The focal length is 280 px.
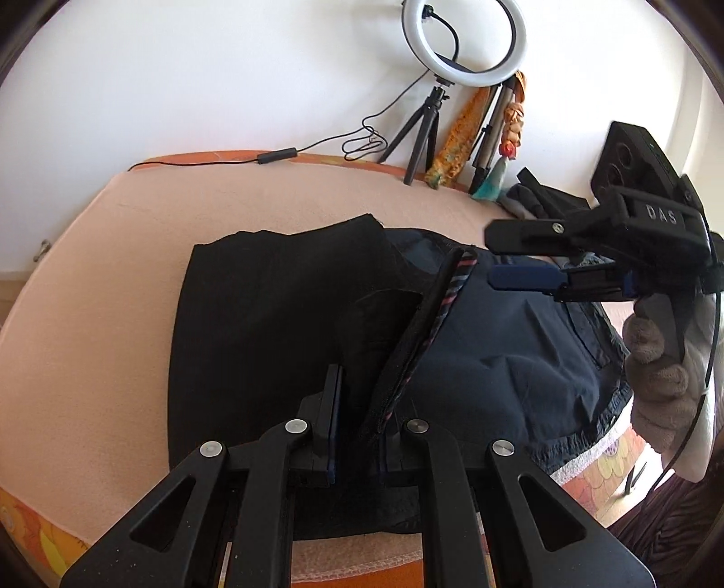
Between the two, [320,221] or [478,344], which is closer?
[478,344]

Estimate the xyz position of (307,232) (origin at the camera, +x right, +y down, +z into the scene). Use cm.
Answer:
(-4.5, -6.3, 24.6)

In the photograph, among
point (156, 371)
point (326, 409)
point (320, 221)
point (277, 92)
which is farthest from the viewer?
point (277, 92)

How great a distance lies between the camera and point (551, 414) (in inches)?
6.26

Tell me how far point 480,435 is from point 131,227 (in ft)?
1.149

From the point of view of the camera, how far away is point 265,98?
366 mm

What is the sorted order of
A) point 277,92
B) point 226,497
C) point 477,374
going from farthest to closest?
1. point 277,92
2. point 477,374
3. point 226,497

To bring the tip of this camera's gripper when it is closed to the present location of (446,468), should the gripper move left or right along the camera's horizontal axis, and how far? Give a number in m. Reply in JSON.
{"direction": "right", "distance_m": 0.022}

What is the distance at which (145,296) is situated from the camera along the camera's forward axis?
0.537 ft

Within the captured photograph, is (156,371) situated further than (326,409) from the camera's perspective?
Yes

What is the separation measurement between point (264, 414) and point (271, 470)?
80mm

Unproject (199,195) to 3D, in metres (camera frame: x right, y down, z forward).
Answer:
(-0.185, -0.125, 0.275)

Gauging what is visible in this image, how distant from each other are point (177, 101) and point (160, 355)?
0.466 m

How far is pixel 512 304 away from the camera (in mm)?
236

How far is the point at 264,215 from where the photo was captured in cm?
26.6

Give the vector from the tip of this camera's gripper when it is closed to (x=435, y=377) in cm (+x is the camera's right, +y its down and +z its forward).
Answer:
(4.8, 1.2, 3.2)

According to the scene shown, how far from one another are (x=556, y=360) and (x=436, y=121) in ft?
1.403

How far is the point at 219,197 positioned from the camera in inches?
10.93

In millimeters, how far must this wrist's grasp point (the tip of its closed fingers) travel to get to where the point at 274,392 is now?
46

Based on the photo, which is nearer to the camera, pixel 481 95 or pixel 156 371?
pixel 156 371

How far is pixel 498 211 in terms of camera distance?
18.64 inches

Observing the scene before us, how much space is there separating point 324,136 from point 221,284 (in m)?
0.387

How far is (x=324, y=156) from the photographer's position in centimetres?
45.1

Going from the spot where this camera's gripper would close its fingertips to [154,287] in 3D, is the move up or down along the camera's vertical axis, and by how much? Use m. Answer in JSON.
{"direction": "up", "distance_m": 0.045}

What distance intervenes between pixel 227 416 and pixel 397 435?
0.094 meters

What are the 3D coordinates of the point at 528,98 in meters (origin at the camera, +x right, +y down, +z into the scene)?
(0.328, -0.389, 0.354)

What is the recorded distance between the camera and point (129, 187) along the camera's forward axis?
270 mm
